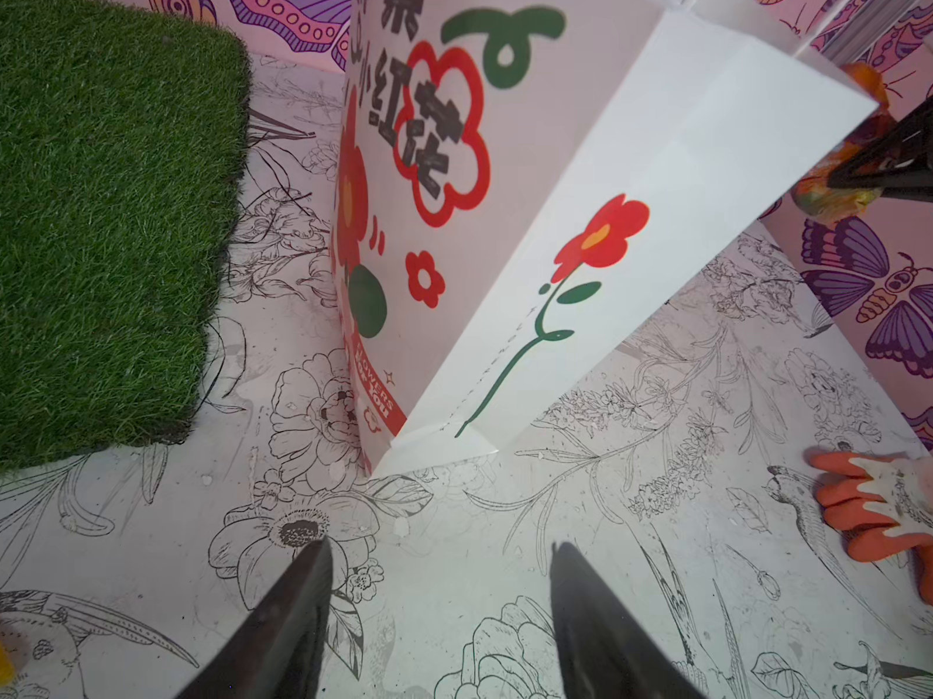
How far in front of the tool tip does the white paper bag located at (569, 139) sit along the gripper's pointing direction, ignoring sideways offset? Round it.
Answer:
4 centimetres
If I want the fingers aimed exactly at the white paper bag, how do I shift them without going forward? Round it.
Answer:
Right 3 centimetres; up 9 centimetres
